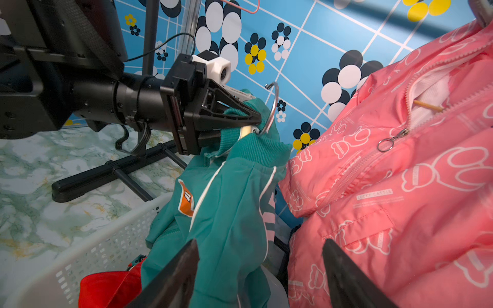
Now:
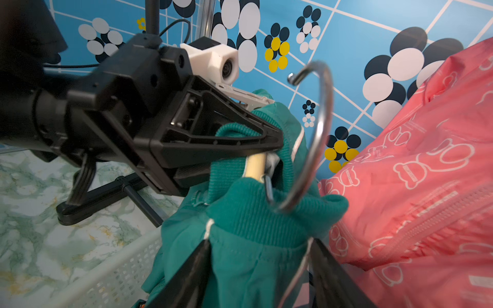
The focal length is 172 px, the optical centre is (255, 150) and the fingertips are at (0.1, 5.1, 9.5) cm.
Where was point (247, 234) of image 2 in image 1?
[247, 157]
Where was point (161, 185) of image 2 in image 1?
[187, 146]
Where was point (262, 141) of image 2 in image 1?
[249, 118]
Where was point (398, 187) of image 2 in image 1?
[334, 158]
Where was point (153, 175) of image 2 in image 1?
[185, 137]
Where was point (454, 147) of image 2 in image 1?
[361, 130]
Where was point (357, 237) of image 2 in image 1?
[308, 194]
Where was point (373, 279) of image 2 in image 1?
[315, 217]
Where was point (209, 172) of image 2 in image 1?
[219, 135]
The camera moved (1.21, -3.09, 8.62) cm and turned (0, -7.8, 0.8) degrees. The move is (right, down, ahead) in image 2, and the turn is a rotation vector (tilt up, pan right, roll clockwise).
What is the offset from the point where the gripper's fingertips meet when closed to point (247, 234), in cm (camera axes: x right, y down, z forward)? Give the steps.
In image 1: (247, 157)
Lens distortion: small
Corrected for the turn = (247, 157) rotated by (0, 7.8, -0.8) degrees = (271, 157)
Shift in y = 157 - 234 = -77 px
Pixels from centre = 157 - 150 = 7 px
Depth = (focal length × move down - pixels from centre × move ahead) / shift = (172 × (-3.09) - 7 × 8.62) / (-77) = (-531.48 - 60.34) / (-77) = -591.82 / (-77) = 7.7 cm
Right of the camera ≈ -0.4 cm
Down from the camera ≈ 3.5 cm
Offset = (right, down, depth) - fingertips = (-0.4, 3.5, 7.7) - (0.1, 5.1, 9.5) = (-0.5, -1.6, -1.8) cm
Is that point where the fingertips would close? no
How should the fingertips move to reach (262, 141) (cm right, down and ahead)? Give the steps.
In image 1: (249, 118)
Lens distortion: small, but non-square pixels can throw off triangulation
Depth by eye ≈ 11.8 cm
Right of the camera = (x - centre x) × depth / focal length = (262 - 255) × 11.8 / 172 = 0.5 cm
Down from the camera = (y - centre y) × depth / focal length = (141 - 150) × 11.8 / 172 = -0.6 cm
Offset = (right, down, depth) - fingertips = (0.5, -0.6, 11.8) - (0.1, 5.1, 9.5) = (0.4, -5.7, 2.3) cm
Is that point where the fingertips would close? no
